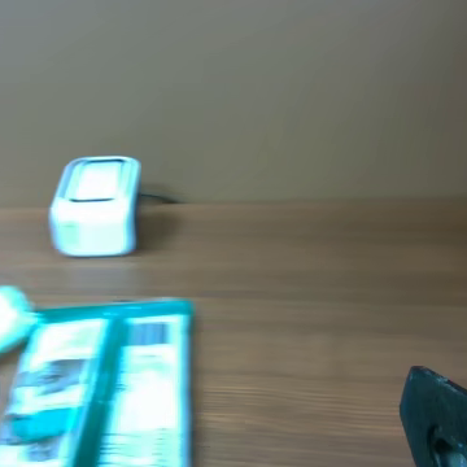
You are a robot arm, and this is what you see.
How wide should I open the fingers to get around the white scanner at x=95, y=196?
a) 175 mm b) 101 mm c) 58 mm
b
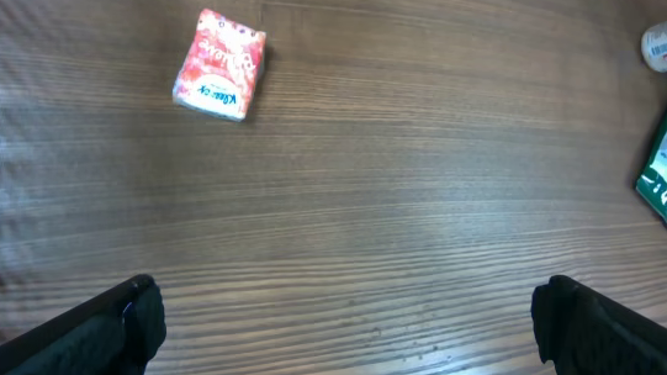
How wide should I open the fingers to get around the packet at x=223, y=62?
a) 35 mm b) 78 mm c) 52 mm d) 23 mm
c
